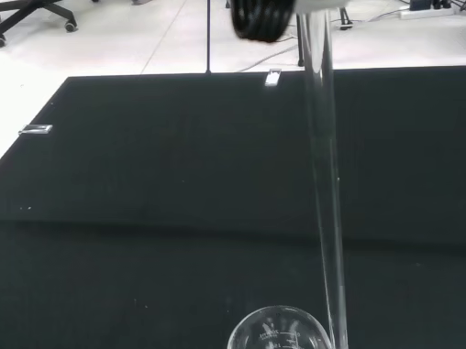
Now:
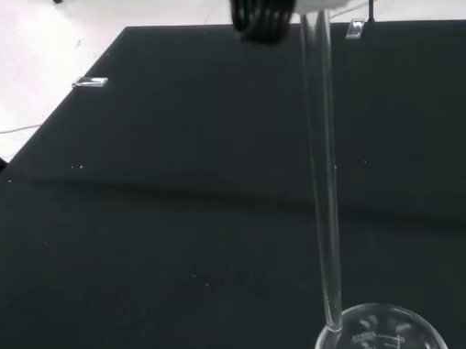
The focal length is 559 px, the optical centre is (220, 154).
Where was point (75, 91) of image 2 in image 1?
[21, 138]
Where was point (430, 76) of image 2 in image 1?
[335, 118]
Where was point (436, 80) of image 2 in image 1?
[340, 121]
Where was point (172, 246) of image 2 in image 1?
[114, 275]
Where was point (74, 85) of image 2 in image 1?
[20, 133]
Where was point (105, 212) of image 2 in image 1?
[53, 248]
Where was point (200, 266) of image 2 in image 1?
[139, 290]
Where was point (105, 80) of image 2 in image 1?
[50, 126]
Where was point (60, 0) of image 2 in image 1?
[2, 44]
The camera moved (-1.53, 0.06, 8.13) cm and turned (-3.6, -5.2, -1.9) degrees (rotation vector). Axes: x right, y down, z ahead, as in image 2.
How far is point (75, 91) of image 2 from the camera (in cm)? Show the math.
Match in image 1: (21, 138)
Lens distortion: small
Corrected for the turn = (21, 138) rotated by (3.6, 5.2, 1.9) degrees = (77, 98)
Disparity in y = 98 - 91 = 7 px, too small to triangulate
Depth ≈ 73.4 cm
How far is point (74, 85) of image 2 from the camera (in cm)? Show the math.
Match in image 1: (20, 133)
Lens distortion: small
Corrected for the turn = (20, 133) rotated by (3.6, 5.2, 1.9) degrees = (76, 93)
Disparity in y = 93 - 85 = 8 px, too small to triangulate
Depth ≈ 74.7 cm
